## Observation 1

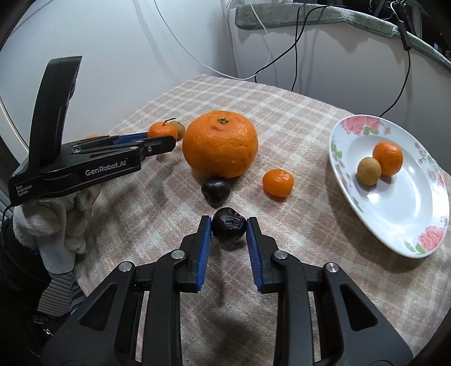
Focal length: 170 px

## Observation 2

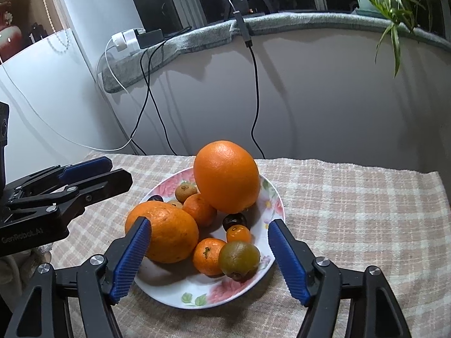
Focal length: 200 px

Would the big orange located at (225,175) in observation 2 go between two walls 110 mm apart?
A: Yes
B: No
A
